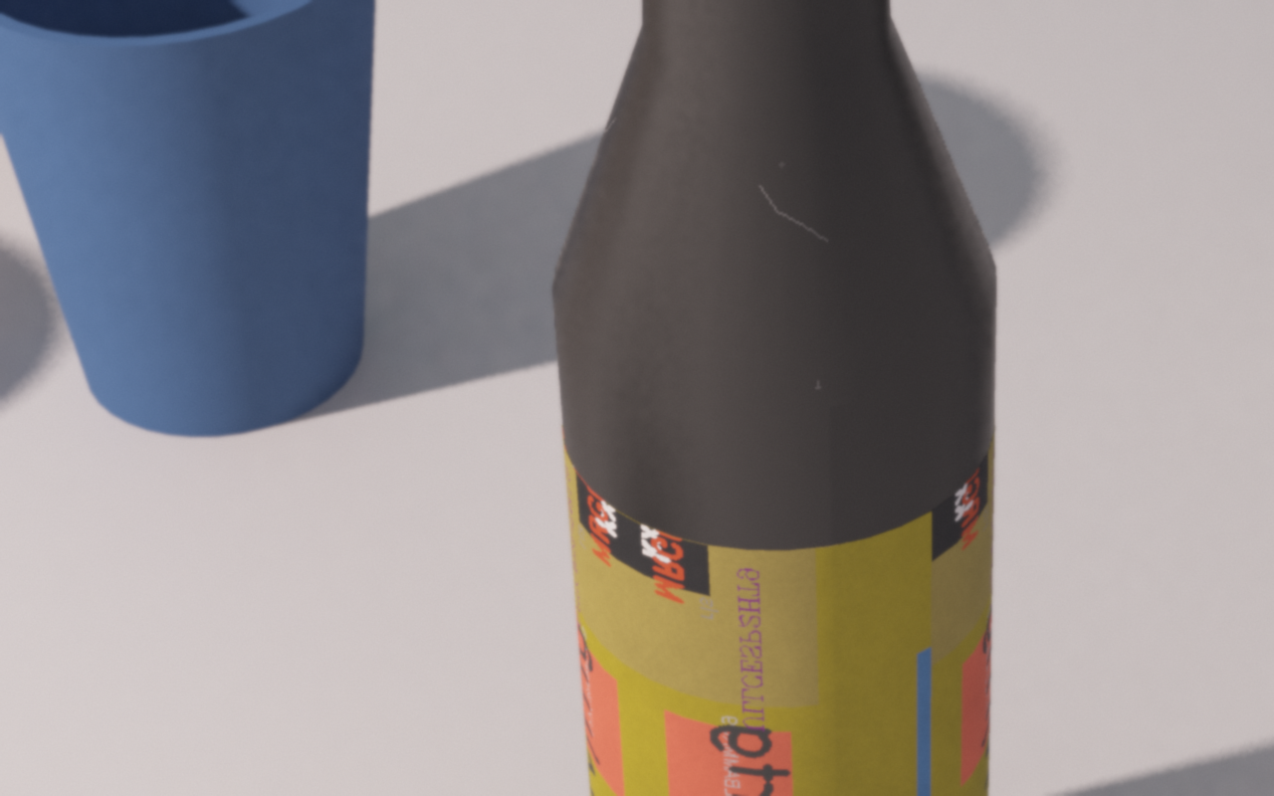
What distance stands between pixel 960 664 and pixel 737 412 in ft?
0.206

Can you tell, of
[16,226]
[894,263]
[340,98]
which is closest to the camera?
[894,263]

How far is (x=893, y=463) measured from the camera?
43.6 cm

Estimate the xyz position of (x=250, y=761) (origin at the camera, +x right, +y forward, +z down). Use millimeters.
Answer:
(-67, 583, 63)

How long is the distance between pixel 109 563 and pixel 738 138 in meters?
0.249

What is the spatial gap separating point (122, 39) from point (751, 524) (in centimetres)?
20.7

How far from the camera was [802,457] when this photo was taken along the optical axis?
431 millimetres

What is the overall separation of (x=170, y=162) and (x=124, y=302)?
38mm

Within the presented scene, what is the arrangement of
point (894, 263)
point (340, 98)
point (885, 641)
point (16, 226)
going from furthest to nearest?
point (16, 226) > point (340, 98) > point (885, 641) > point (894, 263)

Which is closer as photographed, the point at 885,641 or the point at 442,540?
the point at 885,641

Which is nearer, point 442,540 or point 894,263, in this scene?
point 894,263

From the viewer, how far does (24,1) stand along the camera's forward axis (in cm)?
65.3

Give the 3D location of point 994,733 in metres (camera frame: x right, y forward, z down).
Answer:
(0.062, 0.580, 0.058)

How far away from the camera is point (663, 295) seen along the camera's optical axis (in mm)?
427

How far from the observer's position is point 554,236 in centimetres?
71.4

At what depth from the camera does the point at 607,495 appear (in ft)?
1.473

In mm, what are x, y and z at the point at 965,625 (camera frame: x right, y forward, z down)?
(46, 465, 32)

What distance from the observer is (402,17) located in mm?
793

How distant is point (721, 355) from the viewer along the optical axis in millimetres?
426

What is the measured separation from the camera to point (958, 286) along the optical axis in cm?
43.5

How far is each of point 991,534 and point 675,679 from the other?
0.049 meters

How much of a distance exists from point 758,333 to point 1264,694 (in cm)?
19.6
